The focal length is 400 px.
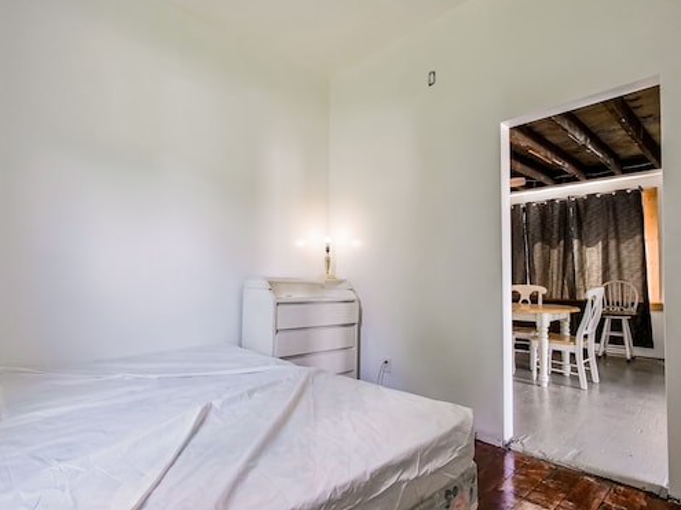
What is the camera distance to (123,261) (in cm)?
238

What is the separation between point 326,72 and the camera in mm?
3585

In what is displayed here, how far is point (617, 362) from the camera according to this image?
16.2ft

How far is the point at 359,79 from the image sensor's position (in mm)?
3423

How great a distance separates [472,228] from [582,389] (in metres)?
2.14

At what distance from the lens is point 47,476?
928mm

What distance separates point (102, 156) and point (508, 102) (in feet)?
8.07

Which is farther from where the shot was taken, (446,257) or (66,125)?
(446,257)

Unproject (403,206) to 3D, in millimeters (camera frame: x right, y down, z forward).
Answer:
(463, -354, 2989)

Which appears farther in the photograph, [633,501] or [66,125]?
[66,125]

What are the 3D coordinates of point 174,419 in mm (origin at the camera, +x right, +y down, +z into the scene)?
(-563, 557, 1293)

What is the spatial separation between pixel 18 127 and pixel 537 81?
2870mm

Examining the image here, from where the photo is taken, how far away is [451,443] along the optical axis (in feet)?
4.44

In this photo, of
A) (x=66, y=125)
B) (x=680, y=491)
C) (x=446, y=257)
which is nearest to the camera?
(x=680, y=491)

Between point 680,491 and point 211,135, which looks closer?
point 680,491

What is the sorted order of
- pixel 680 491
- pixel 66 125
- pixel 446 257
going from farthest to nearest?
pixel 446 257, pixel 66 125, pixel 680 491

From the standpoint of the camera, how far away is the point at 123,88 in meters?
2.44

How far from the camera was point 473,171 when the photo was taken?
2609 millimetres

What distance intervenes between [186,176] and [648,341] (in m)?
5.81

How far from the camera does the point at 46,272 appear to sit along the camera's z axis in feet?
6.89

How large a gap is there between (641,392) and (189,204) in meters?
4.10

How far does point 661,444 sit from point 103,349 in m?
3.33

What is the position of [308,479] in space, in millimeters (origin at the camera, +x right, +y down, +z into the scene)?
(-82, 570, 983)
